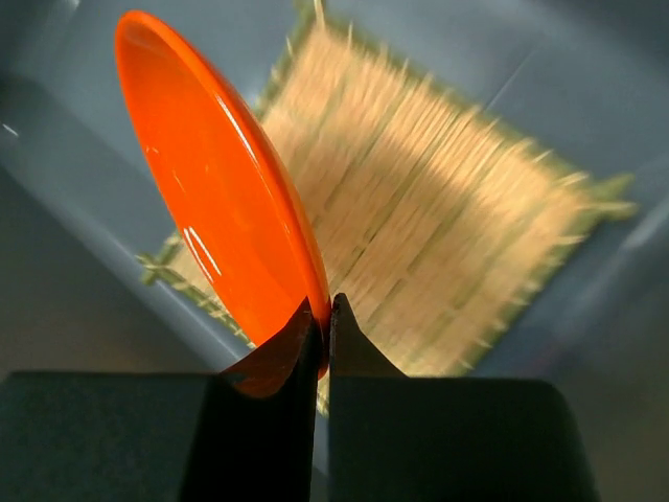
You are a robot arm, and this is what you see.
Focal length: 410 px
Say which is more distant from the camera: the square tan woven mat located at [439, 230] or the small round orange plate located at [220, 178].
Given the square tan woven mat located at [439, 230] and the small round orange plate located at [220, 178], the farther one from the lens is the square tan woven mat.
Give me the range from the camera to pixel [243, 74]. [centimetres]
The image puts pixel [243, 74] at a depth of 28.7 centimeters.
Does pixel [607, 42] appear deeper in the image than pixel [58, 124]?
Nope.
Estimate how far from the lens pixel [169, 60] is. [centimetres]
The camera is separated from pixel [169, 60] by 14.5 centimeters.
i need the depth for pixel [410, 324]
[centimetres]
The distance between the lens and pixel [410, 324] is 25.5 centimeters.
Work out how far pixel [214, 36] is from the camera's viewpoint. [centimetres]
Pixel [214, 36] sits 29.2 centimeters from the camera.
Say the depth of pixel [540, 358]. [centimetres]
The estimated depth of pixel [540, 358] from the camera is 24.4 centimeters.
